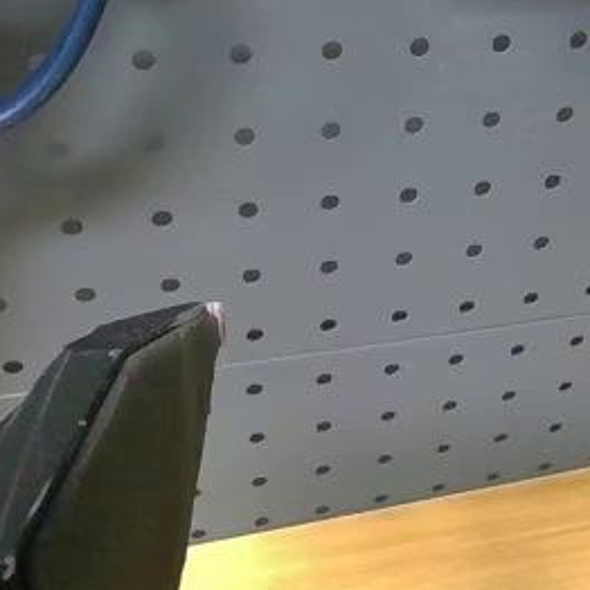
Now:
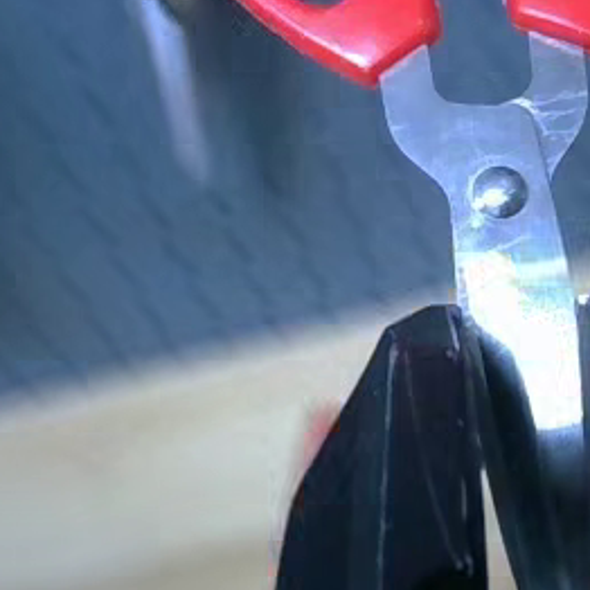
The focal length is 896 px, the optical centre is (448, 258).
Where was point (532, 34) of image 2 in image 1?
moved
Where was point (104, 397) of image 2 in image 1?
out of view
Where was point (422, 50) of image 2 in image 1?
moved
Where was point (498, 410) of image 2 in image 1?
moved
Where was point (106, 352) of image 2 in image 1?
out of view
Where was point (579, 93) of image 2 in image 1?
moved
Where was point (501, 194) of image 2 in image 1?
moved
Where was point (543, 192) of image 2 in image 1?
moved
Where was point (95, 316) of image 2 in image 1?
out of view
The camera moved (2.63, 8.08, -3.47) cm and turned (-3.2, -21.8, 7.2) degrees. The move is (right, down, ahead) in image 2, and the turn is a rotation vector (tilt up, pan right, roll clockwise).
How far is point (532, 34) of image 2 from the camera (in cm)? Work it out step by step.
Same point in image 1: it moved, so can't triangulate
Estimated depth ≈ 11.1 cm
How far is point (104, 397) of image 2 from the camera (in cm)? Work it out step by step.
Same point in image 1: out of view, so can't triangulate
Estimated depth ≈ 40.4 cm
